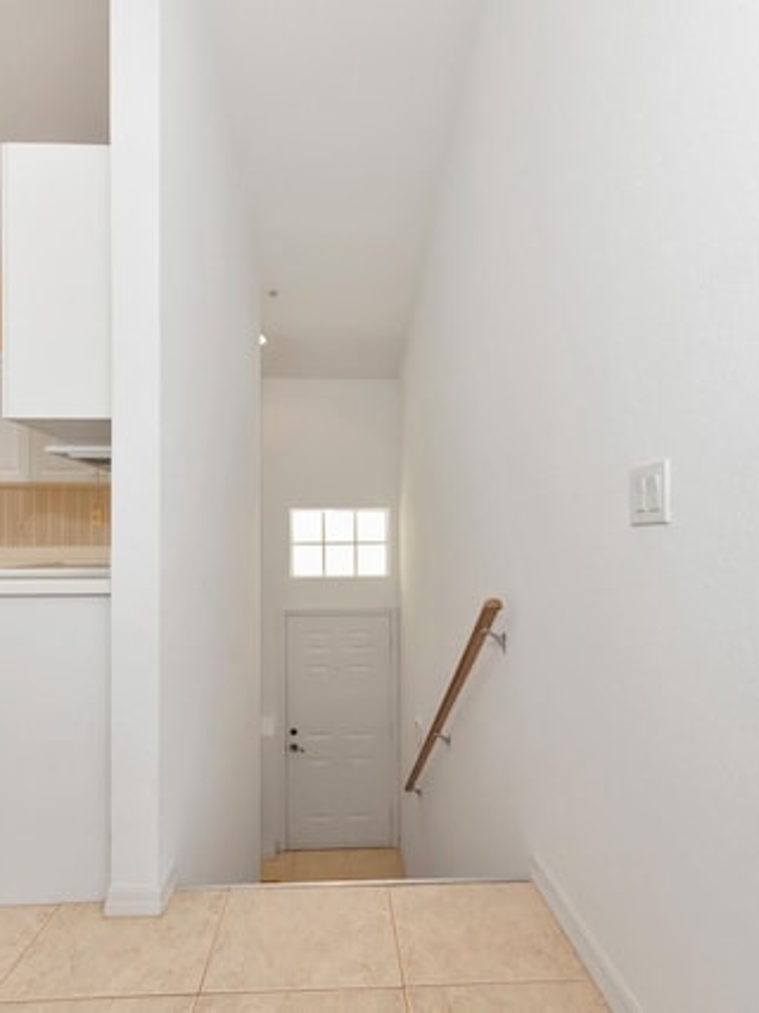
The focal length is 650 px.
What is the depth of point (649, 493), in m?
1.224
